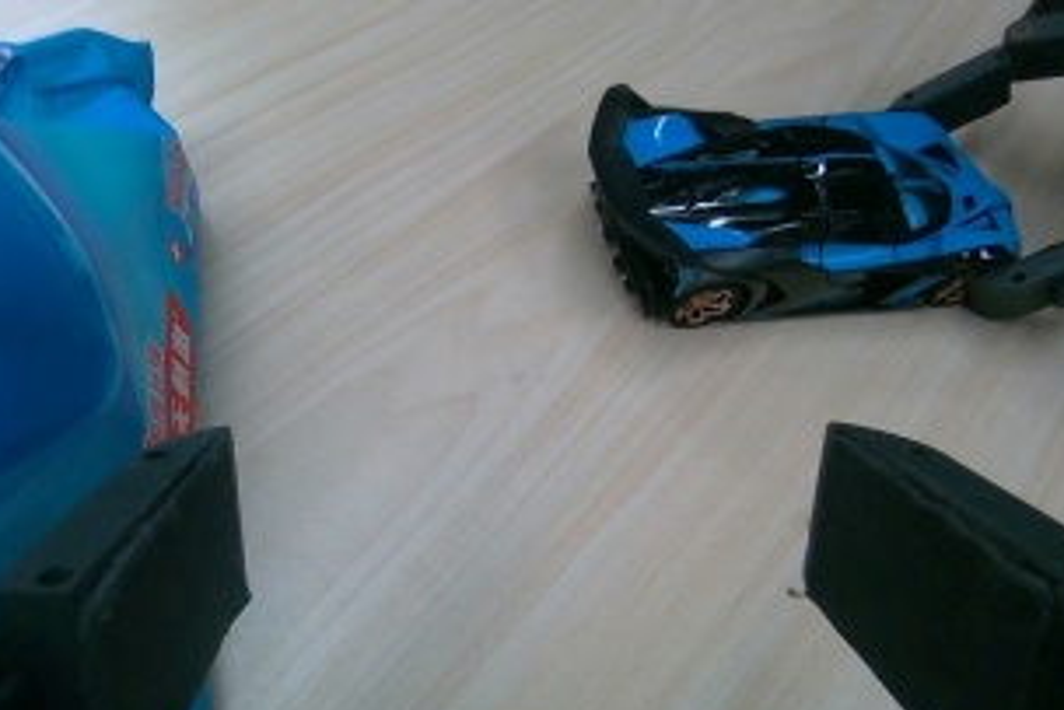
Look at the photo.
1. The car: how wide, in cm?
6.2 centimetres.
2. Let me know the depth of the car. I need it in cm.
21.5 centimetres.
